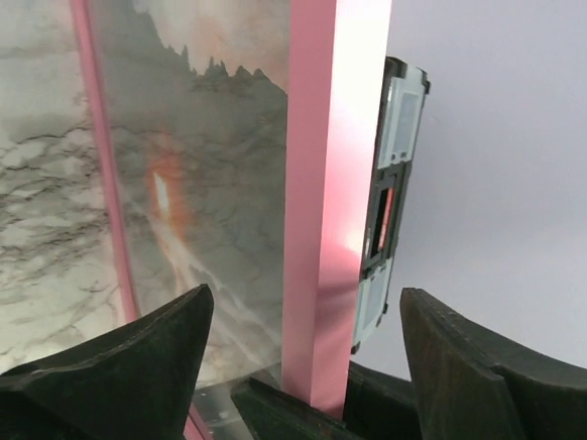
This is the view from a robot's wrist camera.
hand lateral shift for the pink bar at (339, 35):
10 mm to the right
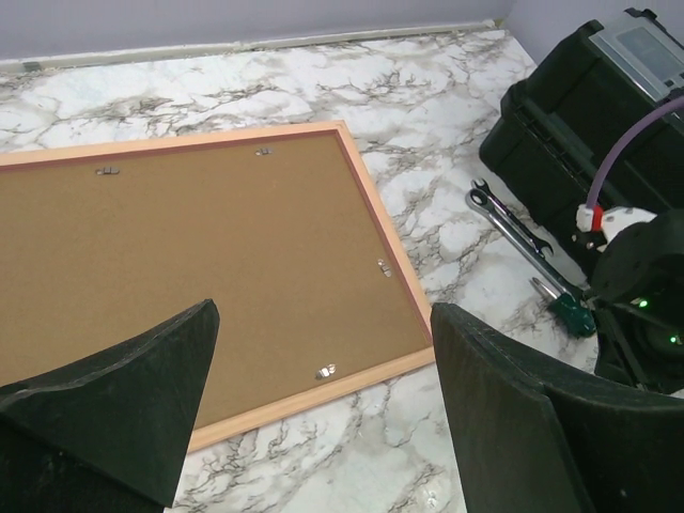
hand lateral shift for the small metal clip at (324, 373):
14 mm to the left
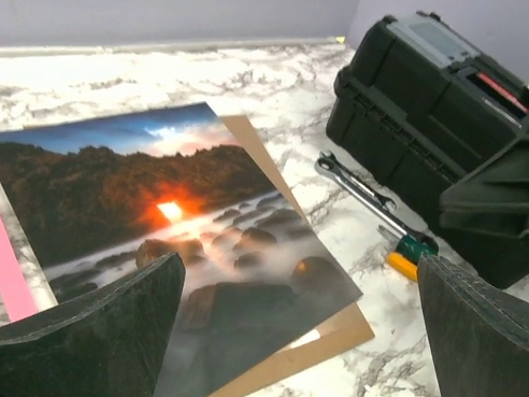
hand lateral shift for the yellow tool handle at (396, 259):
110 mm to the right
